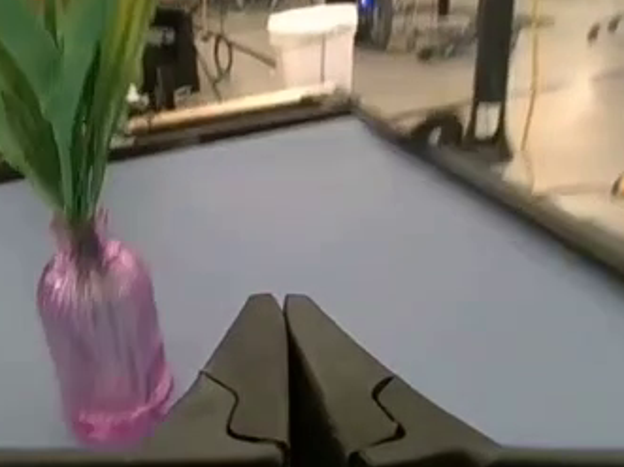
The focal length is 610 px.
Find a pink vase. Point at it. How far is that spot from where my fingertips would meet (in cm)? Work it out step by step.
Where the fingertips would meet: at (282, 326), depth ≈ 10.9 cm
Pink vase: at (95, 296), depth ≈ 30.3 cm
Forward = object depth - fingertip depth = 30.3 - 10.9 = 19.4 cm
Right of the fingertips ≈ -7.4 cm
Down from the fingertips ≈ 1.8 cm
Straight-line distance = √(forward² + right² + down²) = √(19.4² + (-7.4)² + 1.8²) = 20.8 cm
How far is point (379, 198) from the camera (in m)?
0.579
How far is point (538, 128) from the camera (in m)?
2.962
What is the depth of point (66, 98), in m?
0.245
